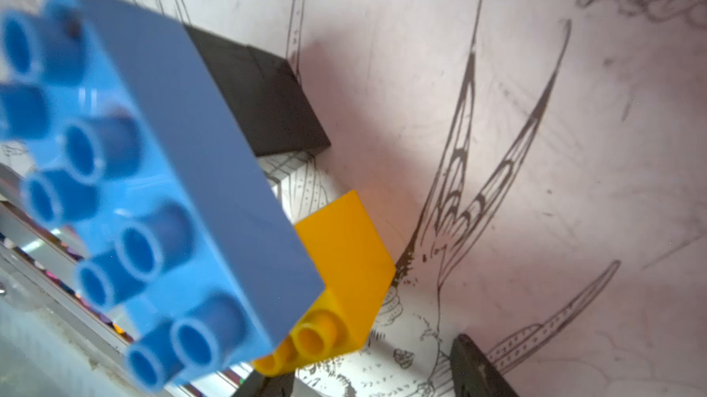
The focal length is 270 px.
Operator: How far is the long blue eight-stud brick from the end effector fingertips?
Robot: about 3.7 inches
